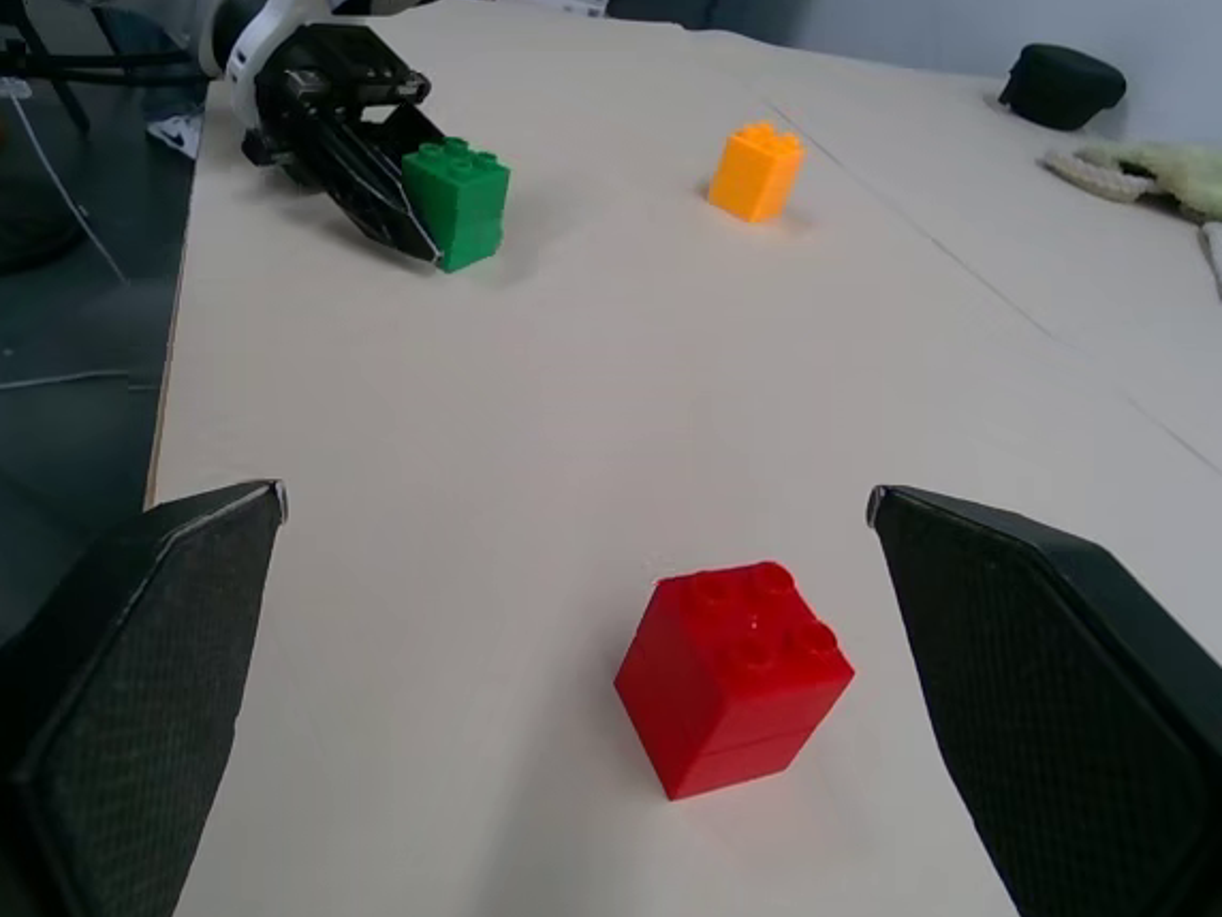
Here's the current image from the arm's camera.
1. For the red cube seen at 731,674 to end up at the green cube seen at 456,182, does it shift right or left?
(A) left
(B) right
A
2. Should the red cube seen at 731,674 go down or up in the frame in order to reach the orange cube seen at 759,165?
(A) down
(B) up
B
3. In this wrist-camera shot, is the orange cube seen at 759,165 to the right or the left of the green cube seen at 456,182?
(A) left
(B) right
B
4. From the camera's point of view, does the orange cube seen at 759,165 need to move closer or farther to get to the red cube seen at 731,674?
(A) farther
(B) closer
B
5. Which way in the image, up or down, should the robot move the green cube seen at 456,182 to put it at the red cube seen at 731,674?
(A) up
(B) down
B
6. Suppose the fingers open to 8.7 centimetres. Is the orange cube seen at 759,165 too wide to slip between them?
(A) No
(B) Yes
A
